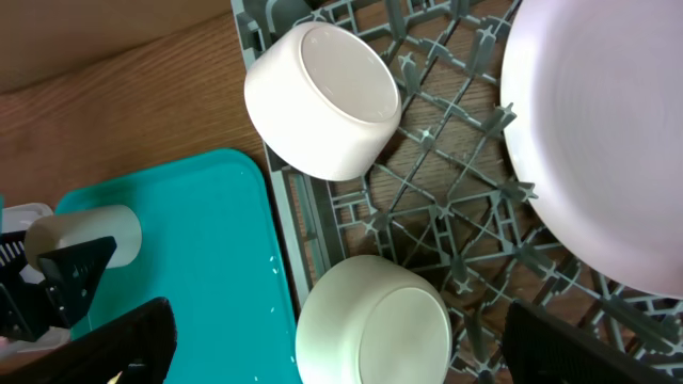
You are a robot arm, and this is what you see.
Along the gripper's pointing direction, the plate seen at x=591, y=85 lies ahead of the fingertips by 0.17 metres.
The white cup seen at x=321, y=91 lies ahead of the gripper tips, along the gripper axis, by 0.14 metres.
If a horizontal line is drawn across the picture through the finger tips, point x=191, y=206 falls above it.
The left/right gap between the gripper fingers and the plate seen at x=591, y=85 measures 0.17 metres right.
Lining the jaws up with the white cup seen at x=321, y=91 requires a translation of 0.01 metres left and 0.04 metres up.
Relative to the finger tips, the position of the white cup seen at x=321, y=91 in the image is higher.
